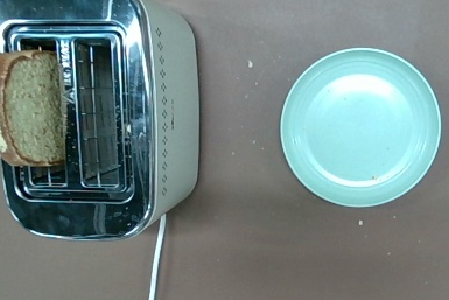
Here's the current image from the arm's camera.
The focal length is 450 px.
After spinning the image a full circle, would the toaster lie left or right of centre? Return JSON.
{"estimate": "left"}
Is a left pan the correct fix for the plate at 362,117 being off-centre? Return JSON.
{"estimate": "no"}
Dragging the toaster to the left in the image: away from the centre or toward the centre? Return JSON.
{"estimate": "away from the centre"}
